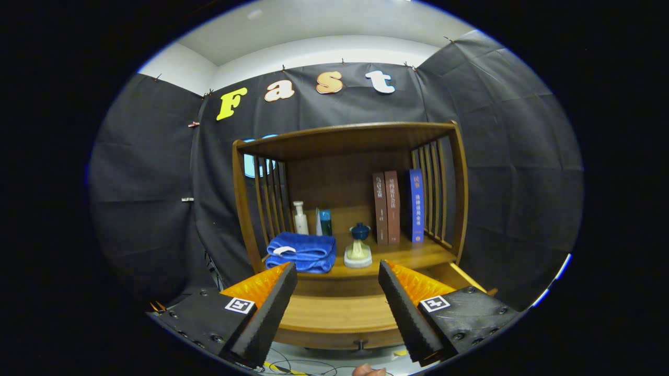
estimated depth of the blue book - 0.500 metres
can see the top board - Y
folded blue towel pixel - (301, 252)
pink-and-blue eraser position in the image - not in the image
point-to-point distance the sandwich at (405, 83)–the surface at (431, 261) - sandwich not visible
distance camera to the surface at (276, 262) - 0.379 metres
